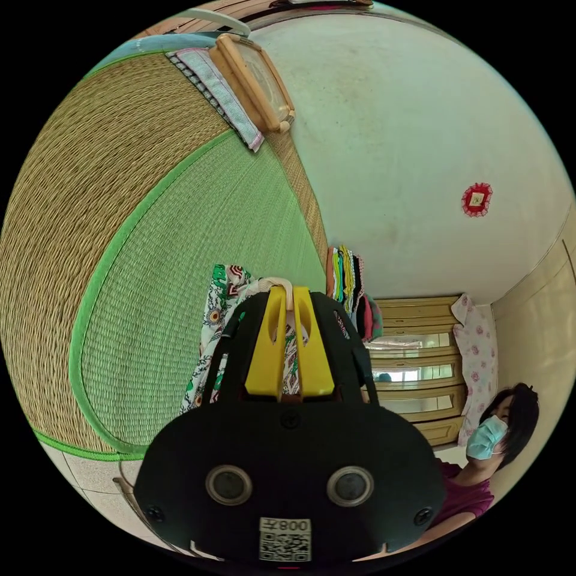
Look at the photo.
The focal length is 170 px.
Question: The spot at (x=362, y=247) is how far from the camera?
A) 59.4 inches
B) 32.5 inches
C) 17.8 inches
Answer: A)

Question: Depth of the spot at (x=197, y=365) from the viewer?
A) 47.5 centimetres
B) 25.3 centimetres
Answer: B)

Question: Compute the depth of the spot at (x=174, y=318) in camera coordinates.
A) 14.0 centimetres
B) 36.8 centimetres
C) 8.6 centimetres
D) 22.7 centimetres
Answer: D)

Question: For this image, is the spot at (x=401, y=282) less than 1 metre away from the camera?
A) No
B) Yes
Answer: A)

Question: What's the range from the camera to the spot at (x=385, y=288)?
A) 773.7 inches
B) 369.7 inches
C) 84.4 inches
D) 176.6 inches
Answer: C)

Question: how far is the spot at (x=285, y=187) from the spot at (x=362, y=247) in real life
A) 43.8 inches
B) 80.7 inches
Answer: A)

